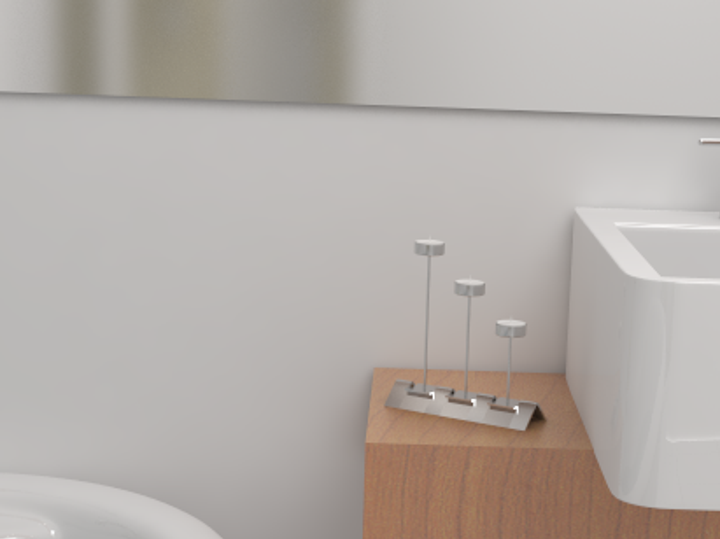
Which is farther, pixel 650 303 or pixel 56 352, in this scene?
pixel 56 352

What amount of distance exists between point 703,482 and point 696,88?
0.64 m

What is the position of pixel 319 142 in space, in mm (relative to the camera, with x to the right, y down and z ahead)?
(-49, -158, 1948)

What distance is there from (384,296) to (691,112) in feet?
1.47

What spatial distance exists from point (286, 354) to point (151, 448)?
0.22m

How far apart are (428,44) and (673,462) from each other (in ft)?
2.28

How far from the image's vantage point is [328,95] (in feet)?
6.33

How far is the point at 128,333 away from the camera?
78.6 inches

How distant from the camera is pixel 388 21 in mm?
1913

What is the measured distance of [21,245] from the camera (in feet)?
6.50

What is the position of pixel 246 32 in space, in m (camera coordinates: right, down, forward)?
(-0.14, -0.29, 1.92)

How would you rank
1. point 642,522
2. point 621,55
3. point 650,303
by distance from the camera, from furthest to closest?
point 621,55
point 642,522
point 650,303

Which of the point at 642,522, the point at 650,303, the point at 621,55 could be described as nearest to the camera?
the point at 650,303

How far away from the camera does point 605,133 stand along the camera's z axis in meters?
1.93

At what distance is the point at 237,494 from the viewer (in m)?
2.03

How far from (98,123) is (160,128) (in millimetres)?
76

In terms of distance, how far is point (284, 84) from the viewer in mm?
1929

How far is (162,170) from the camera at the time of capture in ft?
6.43

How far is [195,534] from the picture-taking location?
176cm

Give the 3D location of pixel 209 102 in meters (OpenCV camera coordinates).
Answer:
(-0.19, -0.21, 1.95)

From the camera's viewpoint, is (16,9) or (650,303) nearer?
(650,303)

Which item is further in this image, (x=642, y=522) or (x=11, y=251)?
(x=11, y=251)

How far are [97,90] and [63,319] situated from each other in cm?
29
